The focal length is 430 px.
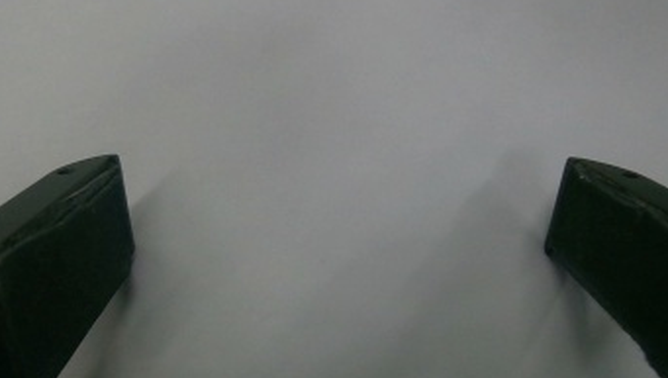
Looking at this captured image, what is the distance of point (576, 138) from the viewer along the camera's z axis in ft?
0.374

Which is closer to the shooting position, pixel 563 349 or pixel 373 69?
pixel 563 349

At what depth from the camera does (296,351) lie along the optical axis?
9.0 centimetres

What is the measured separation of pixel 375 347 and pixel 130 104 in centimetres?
8.7

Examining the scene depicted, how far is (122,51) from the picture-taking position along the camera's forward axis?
4.60 inches

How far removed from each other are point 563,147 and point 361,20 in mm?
65

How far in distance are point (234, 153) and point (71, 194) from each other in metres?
0.044

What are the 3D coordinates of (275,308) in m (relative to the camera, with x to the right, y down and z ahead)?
(-0.013, 0.026, 0.093)

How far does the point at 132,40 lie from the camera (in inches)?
4.66

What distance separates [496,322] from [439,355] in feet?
0.050

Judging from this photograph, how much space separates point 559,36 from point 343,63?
0.211 ft

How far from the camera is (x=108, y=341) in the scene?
88 millimetres

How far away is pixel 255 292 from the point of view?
94mm

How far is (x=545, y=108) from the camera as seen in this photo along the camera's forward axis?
0.117 m

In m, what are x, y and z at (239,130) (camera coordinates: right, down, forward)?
(-0.025, -0.015, 0.110)

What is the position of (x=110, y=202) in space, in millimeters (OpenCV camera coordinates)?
(-42, 3, 77)

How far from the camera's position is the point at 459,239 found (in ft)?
0.337

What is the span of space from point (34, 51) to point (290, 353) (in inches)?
4.28

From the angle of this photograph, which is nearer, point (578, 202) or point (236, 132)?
point (578, 202)

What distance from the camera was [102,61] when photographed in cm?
11.5

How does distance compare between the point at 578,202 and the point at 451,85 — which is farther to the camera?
the point at 451,85
